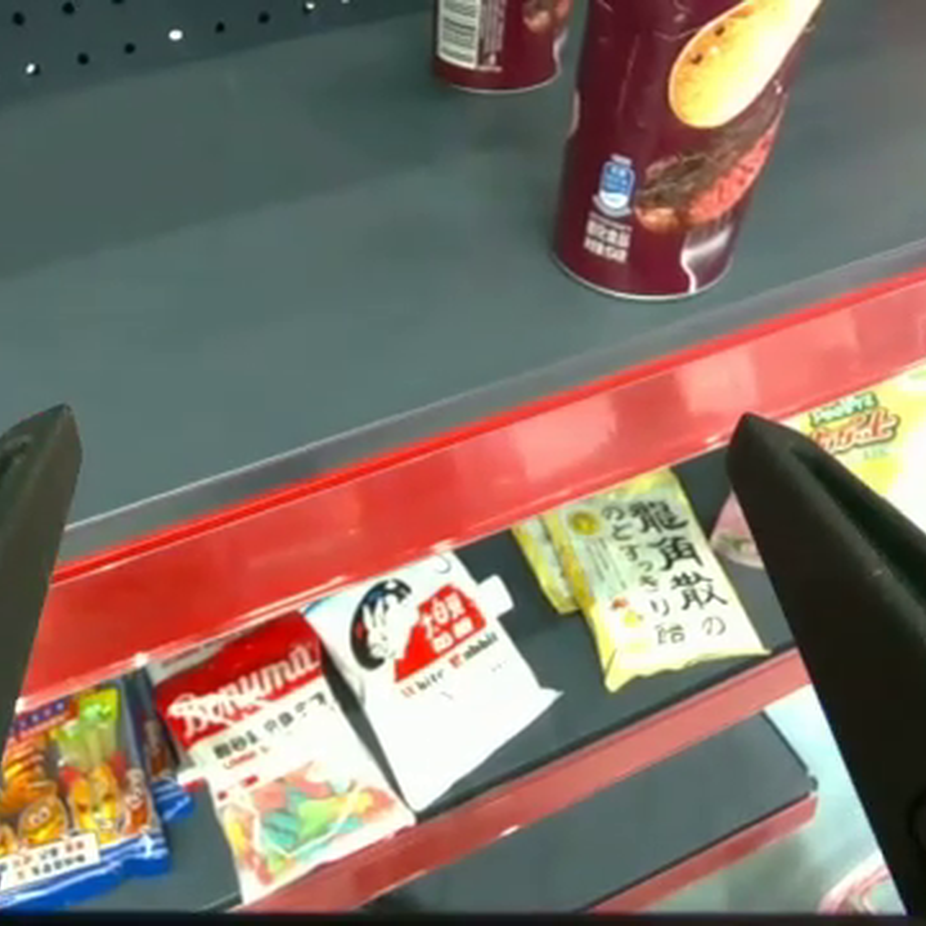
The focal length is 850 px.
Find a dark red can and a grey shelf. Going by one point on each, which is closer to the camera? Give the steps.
Dark red can: pixel (672, 155), depth ~ 25.8 cm
Grey shelf: pixel (168, 335), depth ~ 30.3 cm
Compare the depths: 25.8 < 30.3
Closer to the camera: dark red can
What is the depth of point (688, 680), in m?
0.647
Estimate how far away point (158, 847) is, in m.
0.557
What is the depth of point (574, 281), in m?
0.308
